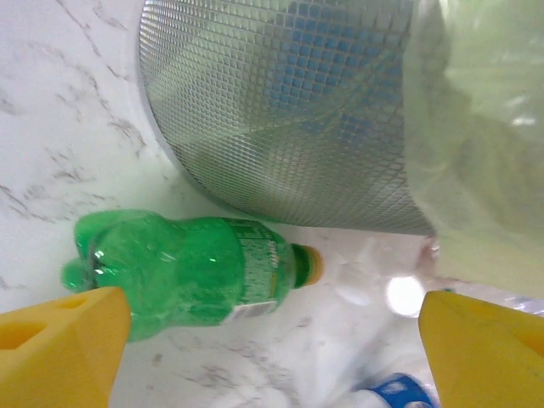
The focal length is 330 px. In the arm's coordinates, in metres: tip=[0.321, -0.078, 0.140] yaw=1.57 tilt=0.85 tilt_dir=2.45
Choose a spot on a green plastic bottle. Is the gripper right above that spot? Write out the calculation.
Green plastic bottle: pixel (208, 271)
Going straight down, the gripper lands at: (185, 279)
Gap right in the picture ≈ 0.011 m
Gap up in the picture ≈ 0.003 m
Picture right, in the arm's axes = (cos(yaw), sin(yaw)) = (cos(1.57), sin(1.57)) = (0.001, 1.000)
Picture up, in the arm's axes = (-sin(yaw), cos(yaw)) = (-1.000, 0.001)
Move = gap right * picture right + gap up * picture up = 0.011 * (0.001, 1.000) + 0.003 * (-1.000, 0.001) = (-0.003, 0.011) m
Goal = tip + move = (0.321, -0.078) + (-0.003, 0.011) = (0.318, -0.067) m
Distance to move = sqrt((-0.003)^2 + 0.011^2) = 0.011 m
Lined up (within 0.02 m)? 0.011 < 0.02, so yes
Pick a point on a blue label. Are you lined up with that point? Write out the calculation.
Blue label: pixel (399, 390)
Going straight down, the gripper lands at: (185, 279)
Gap right in the picture ≈ 0.191 m
Gap up in the picture ≈ -0.103 m
Picture right, in the arm's axes = (cos(yaw), sin(yaw)) = (cos(1.57), sin(1.57)) = (0.001, 1.000)
Picture up, in the arm's axes = (-sin(yaw), cos(yaw)) = (-1.000, 0.001)
Move = gap right * picture right + gap up * picture up = 0.191 * (0.001, 1.000) + (-0.103) * (-1.000, 0.001) = (0.103, 0.191) m
Goal = tip + move = (0.321, -0.078) + (0.103, 0.191) = (0.424, 0.113) m
Distance to move = sqrt(0.103^2 + 0.191^2) = 0.217 m
Lined up (within 0.02 m)? 0.217 >= 0.02, so no
